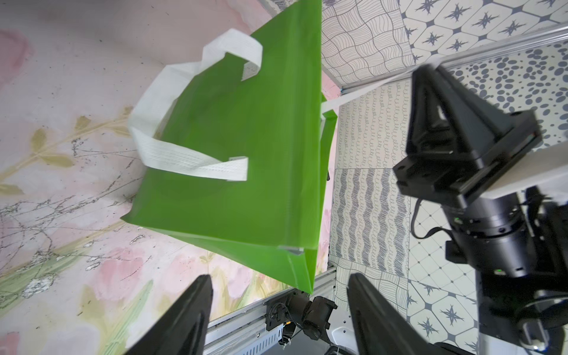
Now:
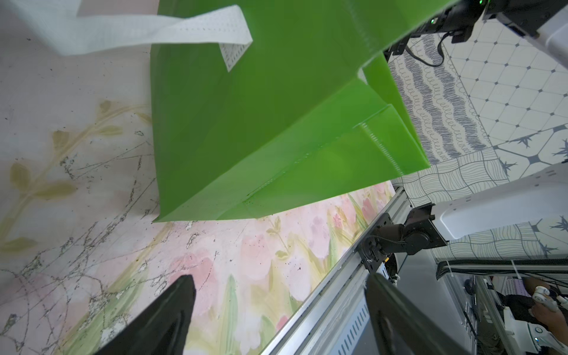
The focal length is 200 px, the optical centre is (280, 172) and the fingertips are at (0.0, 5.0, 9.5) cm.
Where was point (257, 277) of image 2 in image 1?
[172, 290]
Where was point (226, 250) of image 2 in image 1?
[159, 258]
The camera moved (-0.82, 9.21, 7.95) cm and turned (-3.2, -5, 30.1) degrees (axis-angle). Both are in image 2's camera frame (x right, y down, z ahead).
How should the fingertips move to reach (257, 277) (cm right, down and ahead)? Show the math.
Match in image 1: (172, 290)
Lens distortion: small
Without the rotation = (172, 290) rotated by (3.2, 5, -30.1) degrees = (261, 304)
Shift in y = 304 - 277 = 27 px
Pixels from centre = 304 - 172 = 132 px
Depth = (focal length * move down - pixels from centre * move ahead) / shift = (200 * 9.21 - 132 * 7.95) / 27 = (1842 - 1049.4) / 27 = 792.6 / 27 = 29.4 cm
Right of the camera ≈ -3.3 cm
Down from the camera ≈ 14.4 cm
From the fingertips = (right, down, depth) - fingertips = (-3.3, 14.4, 29.4) - (0.0, 5.0, 9.5) = (-3.3, 9.4, 19.9) cm
Between the fingers? no
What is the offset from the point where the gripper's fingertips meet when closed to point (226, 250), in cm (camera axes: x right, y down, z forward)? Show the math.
Match in image 1: (159, 258)
Lens distortion: small
Without the rotation = (159, 258) rotated by (3.2, 5, -30.1) degrees = (236, 284)
Shift in y = 284 - 250 = 34 px
Pixels from centre = 284 - 172 = 112 px
Depth = (focal length * move down - pixels from centre * move ahead) / shift = (200 * 9.21 - 112 * 7.95) / 34 = (1842 - 890.4) / 34 = 951.6 / 34 = 28.0 cm
Right of the camera ≈ -7.6 cm
Down from the camera ≈ 10.2 cm
From the fingertips = (right, down, depth) - fingertips = (-7.6, 10.2, 28.0) - (0.0, 5.0, 9.5) = (-7.6, 5.2, 18.5) cm
Between the fingers? no
